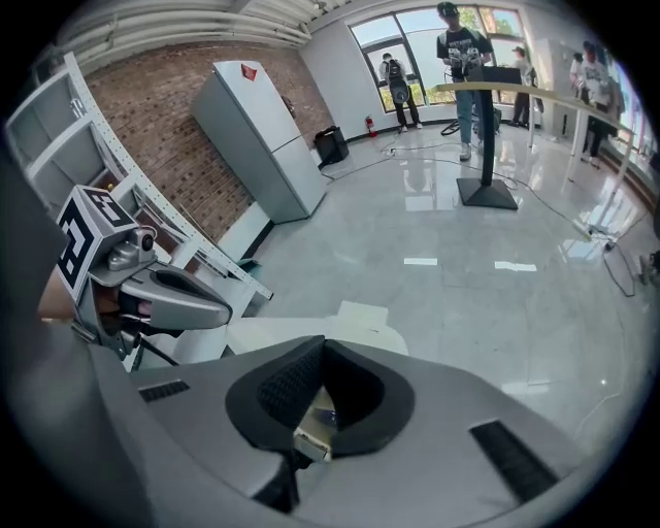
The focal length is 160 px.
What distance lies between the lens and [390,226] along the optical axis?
0.92 metres

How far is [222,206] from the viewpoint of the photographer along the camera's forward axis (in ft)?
4.04

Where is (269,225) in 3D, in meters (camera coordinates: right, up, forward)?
(-0.631, 0.434, 1.649)

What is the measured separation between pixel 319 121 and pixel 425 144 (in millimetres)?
1988

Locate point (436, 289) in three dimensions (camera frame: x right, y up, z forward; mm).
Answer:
(475, -108, 582)

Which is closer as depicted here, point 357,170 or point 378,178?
point 378,178

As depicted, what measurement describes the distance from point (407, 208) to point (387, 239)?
31.3 cm

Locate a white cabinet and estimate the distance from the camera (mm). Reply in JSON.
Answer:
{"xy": [258, 133], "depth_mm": 844}

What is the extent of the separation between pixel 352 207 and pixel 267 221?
0.94m

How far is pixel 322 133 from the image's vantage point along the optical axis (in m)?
2.06

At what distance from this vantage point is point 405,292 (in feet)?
2.11

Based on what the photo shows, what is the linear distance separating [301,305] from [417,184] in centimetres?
126.5

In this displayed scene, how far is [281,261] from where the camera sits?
121.3 centimetres

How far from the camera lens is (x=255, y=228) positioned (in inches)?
59.66

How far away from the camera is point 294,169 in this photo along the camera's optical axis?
3.824ft

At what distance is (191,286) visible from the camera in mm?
138

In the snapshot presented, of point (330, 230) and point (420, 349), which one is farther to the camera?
point (330, 230)

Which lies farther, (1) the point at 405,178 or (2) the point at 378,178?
(2) the point at 378,178
